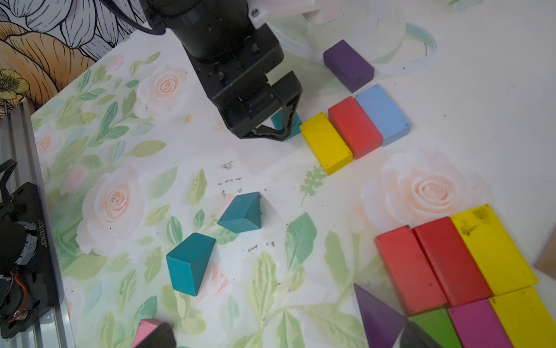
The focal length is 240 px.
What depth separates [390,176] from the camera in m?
0.228

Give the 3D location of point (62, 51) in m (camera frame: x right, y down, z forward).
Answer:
(-0.392, -0.206, 0.468)

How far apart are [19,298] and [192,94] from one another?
31.2 centimetres

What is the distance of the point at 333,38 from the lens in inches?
12.74

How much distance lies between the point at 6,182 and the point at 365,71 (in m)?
0.529

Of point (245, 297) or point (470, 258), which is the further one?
point (245, 297)

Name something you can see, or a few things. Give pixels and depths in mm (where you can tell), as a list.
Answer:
- teal block (277,120)
- pink block (147,330)
- green block (434,327): 159 mm

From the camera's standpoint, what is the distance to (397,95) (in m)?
0.263

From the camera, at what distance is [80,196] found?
33.8cm

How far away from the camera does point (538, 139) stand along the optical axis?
0.673 ft

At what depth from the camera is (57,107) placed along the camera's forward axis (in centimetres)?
44.4

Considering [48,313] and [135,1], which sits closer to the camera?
[48,313]

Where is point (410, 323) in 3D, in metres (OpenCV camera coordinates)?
(0.051, 0.053, 0.084)

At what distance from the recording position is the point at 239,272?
23.2cm

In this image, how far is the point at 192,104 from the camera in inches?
13.71

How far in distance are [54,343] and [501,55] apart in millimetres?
564

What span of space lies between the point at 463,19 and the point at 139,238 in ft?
1.460
